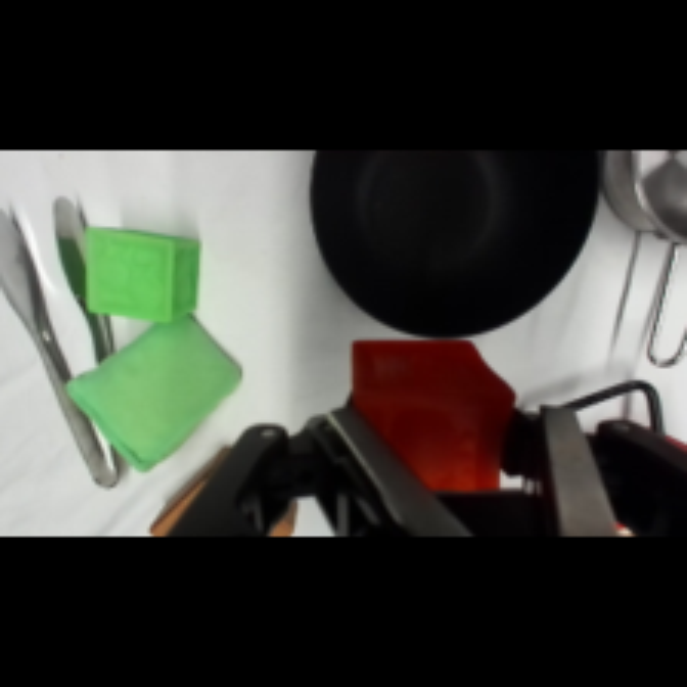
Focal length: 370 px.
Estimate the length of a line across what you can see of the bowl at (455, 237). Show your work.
Actual span ≈ 17.2 cm
Edge pixels: (320, 243), (581, 243)
Span in pixels = 581 - 320 = 261 px
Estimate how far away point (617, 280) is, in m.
0.31
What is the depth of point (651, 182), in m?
0.28
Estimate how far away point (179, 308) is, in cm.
27.1
